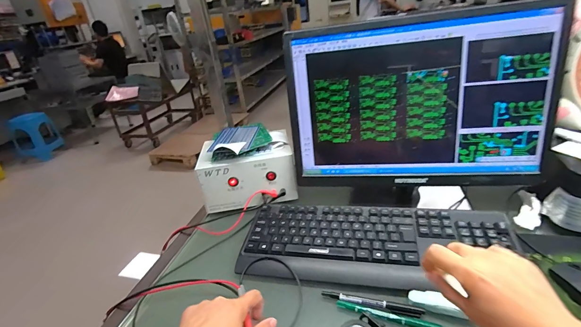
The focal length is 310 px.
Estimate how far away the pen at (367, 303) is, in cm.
43.2
